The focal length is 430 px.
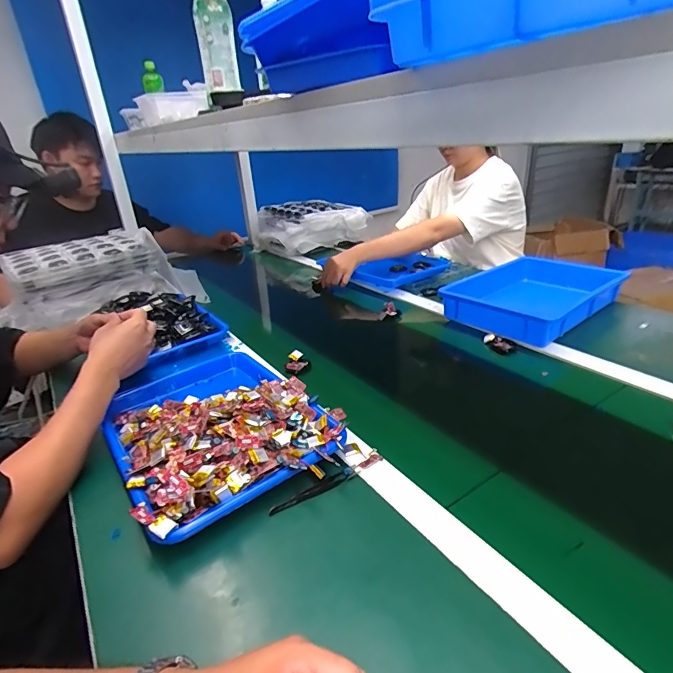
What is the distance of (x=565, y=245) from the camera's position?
228.3cm

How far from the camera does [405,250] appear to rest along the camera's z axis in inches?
43.57

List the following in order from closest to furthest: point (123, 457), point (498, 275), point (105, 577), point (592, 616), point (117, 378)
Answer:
point (592, 616)
point (105, 577)
point (123, 457)
point (117, 378)
point (498, 275)

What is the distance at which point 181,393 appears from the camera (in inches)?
27.31

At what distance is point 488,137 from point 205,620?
0.454 meters

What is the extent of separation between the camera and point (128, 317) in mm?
650

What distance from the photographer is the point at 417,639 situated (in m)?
0.344

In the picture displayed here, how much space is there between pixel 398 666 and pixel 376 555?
0.089 m

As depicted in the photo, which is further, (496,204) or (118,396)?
(496,204)

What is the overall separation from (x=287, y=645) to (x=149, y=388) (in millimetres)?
489

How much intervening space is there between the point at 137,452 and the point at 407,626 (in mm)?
355

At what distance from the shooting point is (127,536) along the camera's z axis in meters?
0.462

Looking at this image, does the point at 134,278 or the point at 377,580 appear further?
the point at 134,278

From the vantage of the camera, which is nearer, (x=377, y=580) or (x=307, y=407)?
(x=377, y=580)

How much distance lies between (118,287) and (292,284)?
550 millimetres

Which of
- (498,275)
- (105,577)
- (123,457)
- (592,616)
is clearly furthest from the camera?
(498,275)

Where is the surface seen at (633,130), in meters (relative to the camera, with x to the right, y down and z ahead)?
(0.153, -0.106, 0.221)

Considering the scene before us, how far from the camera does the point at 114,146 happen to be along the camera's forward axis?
1355mm

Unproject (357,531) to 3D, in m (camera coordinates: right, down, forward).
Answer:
(0.021, 0.197, 0.432)

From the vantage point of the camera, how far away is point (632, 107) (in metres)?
0.218

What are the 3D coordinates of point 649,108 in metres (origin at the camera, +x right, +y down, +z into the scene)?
(0.155, -0.113, 0.212)

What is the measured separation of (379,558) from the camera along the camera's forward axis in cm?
40.3

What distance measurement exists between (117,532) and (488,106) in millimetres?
529
